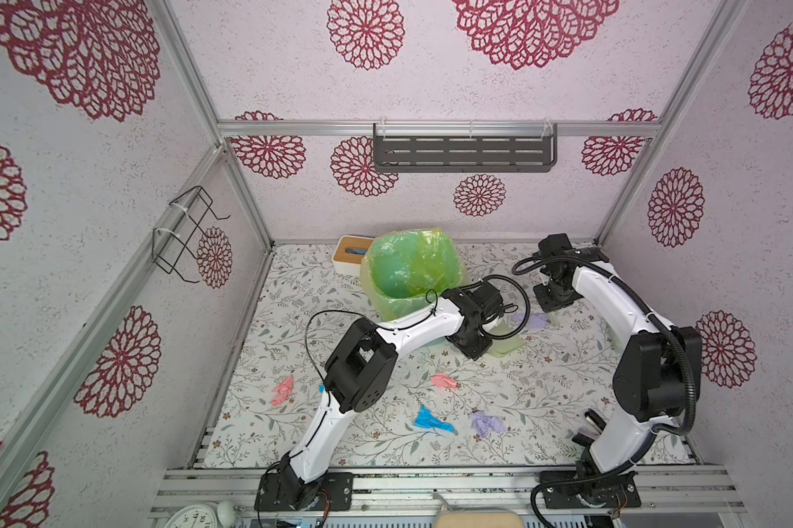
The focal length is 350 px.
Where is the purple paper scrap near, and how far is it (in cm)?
(484, 423), 83.7 cm
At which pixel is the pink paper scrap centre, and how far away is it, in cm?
(440, 379), 90.6 cm
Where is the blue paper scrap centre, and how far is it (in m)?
(424, 418), 0.859 m
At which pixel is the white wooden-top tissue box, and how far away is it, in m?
(348, 252), 1.133 m
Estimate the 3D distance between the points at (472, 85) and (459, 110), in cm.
6.8
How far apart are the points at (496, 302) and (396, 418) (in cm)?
37.7
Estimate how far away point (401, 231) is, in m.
0.892
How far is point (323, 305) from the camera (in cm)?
107.0
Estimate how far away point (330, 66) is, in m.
0.836
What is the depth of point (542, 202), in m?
1.161
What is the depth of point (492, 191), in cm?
114.1
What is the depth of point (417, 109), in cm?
92.3
